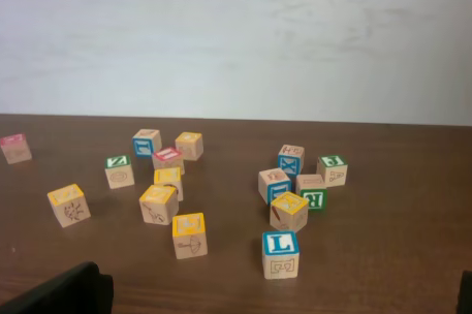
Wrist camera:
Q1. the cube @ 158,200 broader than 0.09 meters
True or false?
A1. False.

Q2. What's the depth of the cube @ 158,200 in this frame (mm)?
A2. Approx. 364 millimeters.

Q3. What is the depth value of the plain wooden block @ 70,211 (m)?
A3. Approx. 0.37 meters.

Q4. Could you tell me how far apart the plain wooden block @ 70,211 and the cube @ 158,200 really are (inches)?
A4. Approx. 4 inches.

